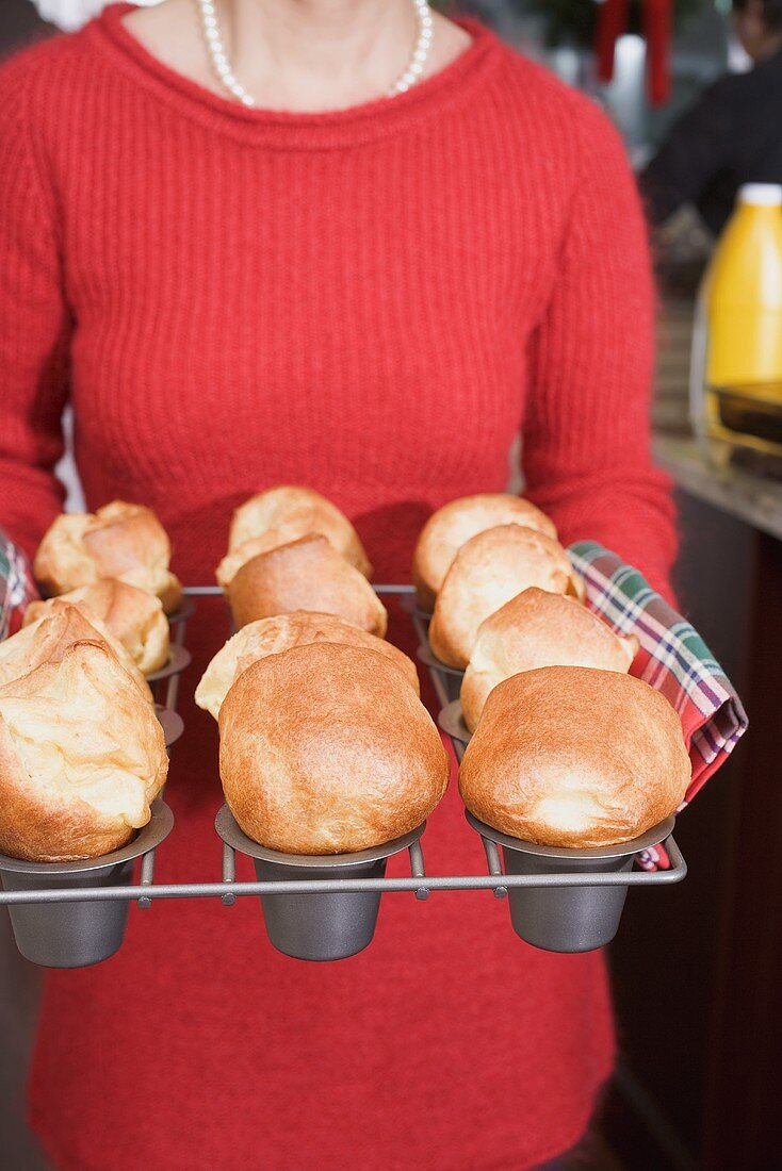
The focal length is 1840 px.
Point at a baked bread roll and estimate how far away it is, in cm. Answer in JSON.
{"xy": [575, 758], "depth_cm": 70.5}
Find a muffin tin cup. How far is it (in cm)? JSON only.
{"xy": [315, 911], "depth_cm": 70.8}
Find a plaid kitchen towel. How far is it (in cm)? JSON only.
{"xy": [666, 663], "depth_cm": 79.3}
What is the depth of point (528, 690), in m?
0.734
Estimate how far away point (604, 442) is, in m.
1.073
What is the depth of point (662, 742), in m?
0.723
